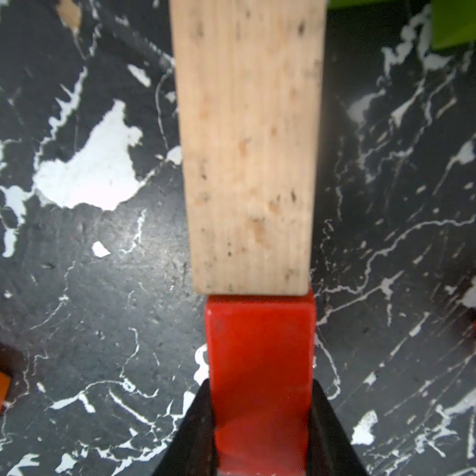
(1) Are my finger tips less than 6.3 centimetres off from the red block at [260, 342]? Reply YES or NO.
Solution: YES
